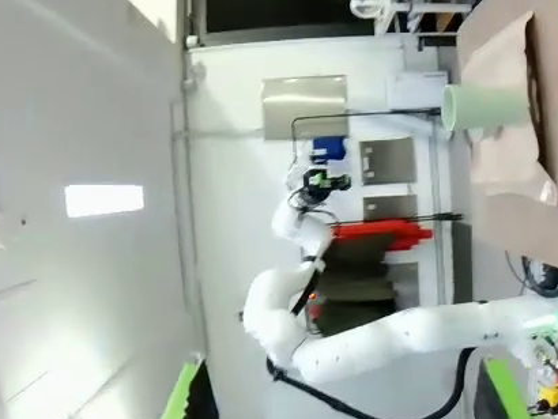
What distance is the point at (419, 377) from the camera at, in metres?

Roughly 4.304 m.

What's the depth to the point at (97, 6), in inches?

About 109.0 in.

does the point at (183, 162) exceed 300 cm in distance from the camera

yep

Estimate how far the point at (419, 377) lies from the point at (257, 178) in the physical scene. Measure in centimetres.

Approximately 237.0 cm.

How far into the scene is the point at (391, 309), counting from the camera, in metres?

About 4.264 m from the camera.

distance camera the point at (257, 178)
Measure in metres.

The point at (257, 178) sits about 4.323 m away.

